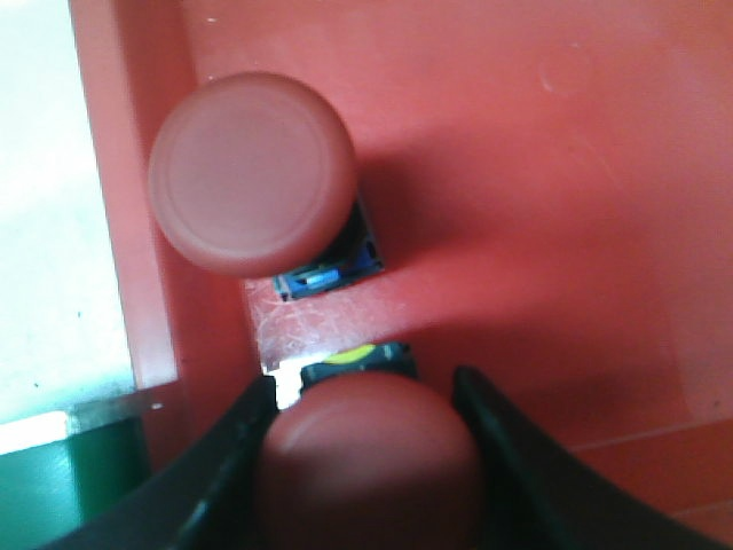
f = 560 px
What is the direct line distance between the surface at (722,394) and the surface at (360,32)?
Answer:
15.2 centimetres
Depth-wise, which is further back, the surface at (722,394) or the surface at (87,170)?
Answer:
the surface at (87,170)
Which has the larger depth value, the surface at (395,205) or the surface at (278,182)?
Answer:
the surface at (395,205)
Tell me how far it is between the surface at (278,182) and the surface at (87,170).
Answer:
12.0 centimetres
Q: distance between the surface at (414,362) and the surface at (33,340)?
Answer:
12.7 centimetres
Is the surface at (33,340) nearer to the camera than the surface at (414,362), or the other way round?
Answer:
the surface at (414,362)
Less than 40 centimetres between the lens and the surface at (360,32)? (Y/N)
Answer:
Y
